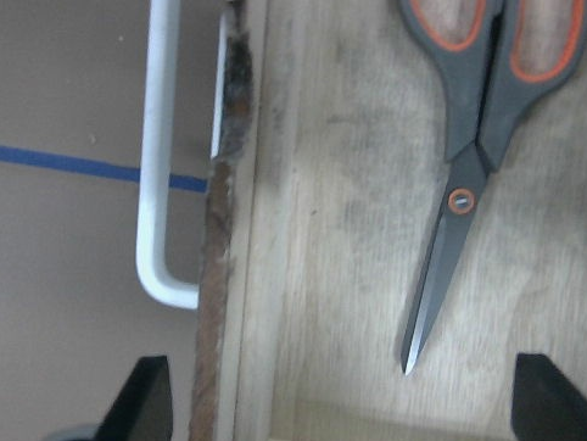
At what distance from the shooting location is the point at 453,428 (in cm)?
24.9

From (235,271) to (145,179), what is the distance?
0.057 meters

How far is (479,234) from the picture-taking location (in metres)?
0.243

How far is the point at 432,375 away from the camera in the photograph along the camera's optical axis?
0.248m

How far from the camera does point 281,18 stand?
0.697 ft

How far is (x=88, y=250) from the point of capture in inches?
14.40

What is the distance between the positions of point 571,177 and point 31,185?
0.314 m

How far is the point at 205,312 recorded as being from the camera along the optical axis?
19.4cm

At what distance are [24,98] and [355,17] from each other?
0.231m

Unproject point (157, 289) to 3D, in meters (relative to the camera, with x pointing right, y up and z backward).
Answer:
(-0.055, -0.028, -0.230)

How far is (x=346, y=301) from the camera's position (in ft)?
0.821

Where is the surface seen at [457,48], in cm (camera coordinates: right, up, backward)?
(6.8, 7.1, -23.3)

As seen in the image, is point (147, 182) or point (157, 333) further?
point (157, 333)

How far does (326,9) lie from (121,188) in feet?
0.612

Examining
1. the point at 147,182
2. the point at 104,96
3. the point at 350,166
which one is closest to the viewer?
the point at 147,182

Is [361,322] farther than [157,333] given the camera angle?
No

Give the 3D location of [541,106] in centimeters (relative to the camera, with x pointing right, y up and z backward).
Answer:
(10.5, 4.8, -23.9)

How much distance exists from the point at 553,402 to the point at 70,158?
32.4cm

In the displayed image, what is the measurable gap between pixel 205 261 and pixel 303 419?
103mm

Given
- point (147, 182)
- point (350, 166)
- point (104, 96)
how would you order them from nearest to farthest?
1. point (147, 182)
2. point (350, 166)
3. point (104, 96)

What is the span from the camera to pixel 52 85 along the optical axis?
36.1 centimetres

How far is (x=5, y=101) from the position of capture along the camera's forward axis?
0.362 meters

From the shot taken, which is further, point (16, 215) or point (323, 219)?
point (16, 215)
